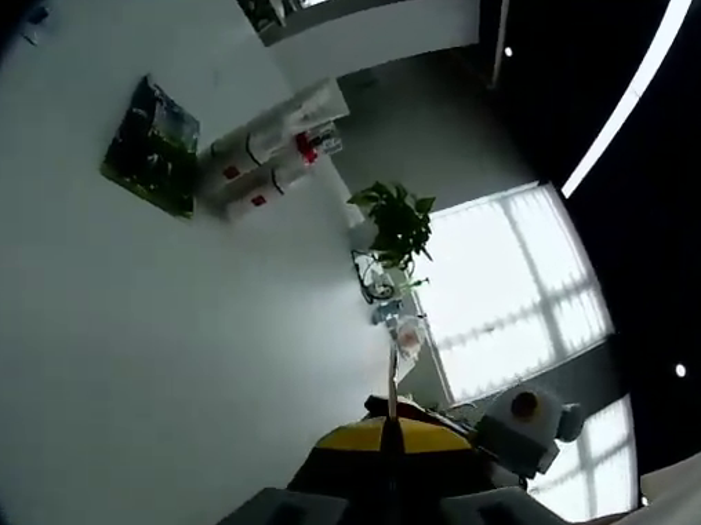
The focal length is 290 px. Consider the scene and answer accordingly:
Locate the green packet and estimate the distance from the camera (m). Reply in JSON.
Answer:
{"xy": [156, 146], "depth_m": 0.231}

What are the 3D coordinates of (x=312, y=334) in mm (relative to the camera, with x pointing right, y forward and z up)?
(-64, 472, -118)

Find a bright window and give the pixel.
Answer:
(514,287)

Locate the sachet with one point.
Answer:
(391, 393)

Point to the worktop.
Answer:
(141, 379)

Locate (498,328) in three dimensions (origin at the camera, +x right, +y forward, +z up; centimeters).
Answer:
(125.7, 221.2, -55.7)

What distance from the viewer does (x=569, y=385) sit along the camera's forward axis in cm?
190.0

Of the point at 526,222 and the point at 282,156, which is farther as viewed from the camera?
the point at 526,222

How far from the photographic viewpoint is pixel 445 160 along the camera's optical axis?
2.648m

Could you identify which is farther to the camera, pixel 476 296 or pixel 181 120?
pixel 476 296

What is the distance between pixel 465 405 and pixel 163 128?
2498mm

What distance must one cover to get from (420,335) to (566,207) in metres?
2.182

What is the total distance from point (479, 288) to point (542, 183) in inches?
52.45

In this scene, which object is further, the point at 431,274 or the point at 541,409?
the point at 431,274

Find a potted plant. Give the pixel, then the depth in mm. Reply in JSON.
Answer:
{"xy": [396, 226], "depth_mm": 1138}

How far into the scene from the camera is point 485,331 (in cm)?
223.6

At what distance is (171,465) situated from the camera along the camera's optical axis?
5.27 inches

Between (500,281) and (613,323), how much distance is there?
1330mm

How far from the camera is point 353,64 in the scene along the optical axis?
236.6 centimetres

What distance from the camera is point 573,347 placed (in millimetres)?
1984

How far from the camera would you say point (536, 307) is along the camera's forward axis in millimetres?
2171

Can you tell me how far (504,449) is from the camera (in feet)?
0.584
